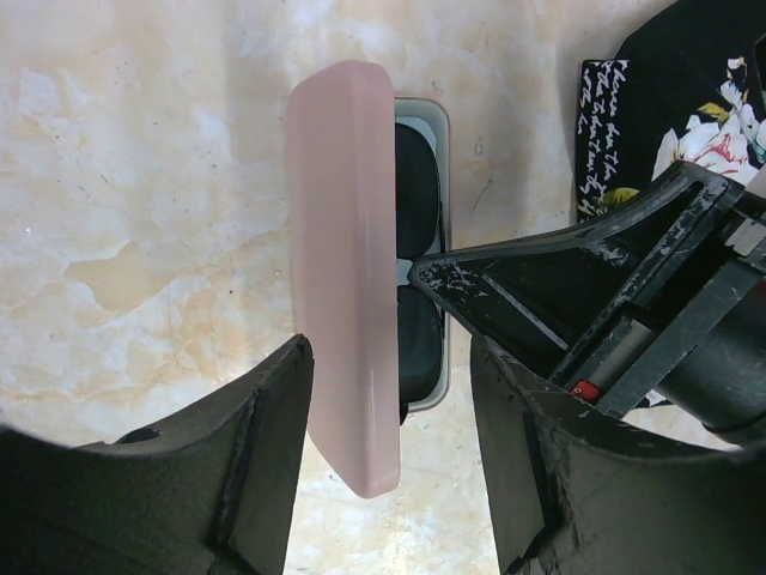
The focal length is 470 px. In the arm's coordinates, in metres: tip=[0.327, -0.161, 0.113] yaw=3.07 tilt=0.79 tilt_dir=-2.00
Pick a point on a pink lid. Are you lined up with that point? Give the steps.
Pink lid: at (341, 164)
Going straight down, the gripper lands at: (379, 338)
Gap right in the picture: about -0.010 m
Gap up in the picture: about 0.058 m
Picture right, in the arm's axes = (cos(yaw), sin(yaw)) = (cos(3.07), sin(3.07)) = (-0.997, 0.072)
Picture up, in the arm's axes = (-sin(yaw), cos(yaw)) = (-0.072, -0.997)
Move = gap right * picture right + gap up * picture up = -0.010 * (-0.997, 0.072) + 0.058 * (-0.072, -0.997) = (0.006, -0.059) m
New position = tip + move = (0.327, -0.161) + (0.006, -0.059) = (0.333, -0.220) m
Length of the move = sqrt(0.006^2 + (-0.059)^2) = 0.059 m
Lined up (within 0.02 m)? 0.059 >= 0.02, so no
